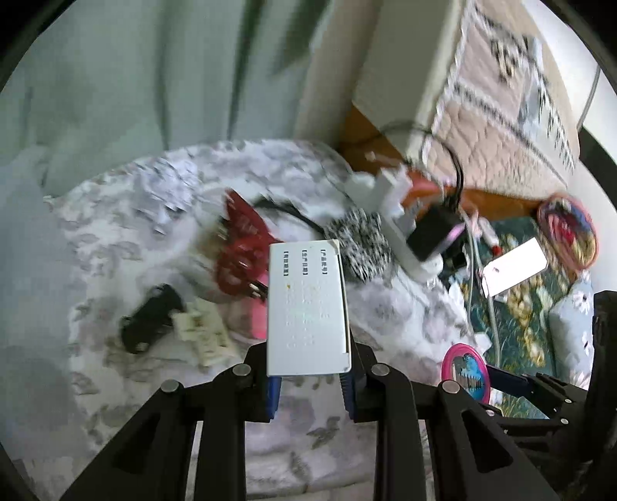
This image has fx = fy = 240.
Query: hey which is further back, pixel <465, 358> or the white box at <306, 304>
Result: pixel <465, 358>
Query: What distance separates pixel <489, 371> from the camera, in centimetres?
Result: around 15.5 cm
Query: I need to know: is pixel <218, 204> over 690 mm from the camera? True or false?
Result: false
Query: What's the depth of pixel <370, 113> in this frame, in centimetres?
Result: around 31.6 cm
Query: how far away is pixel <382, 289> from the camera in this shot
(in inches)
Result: around 10.2 in
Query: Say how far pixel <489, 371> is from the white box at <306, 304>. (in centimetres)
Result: around 20.8 cm
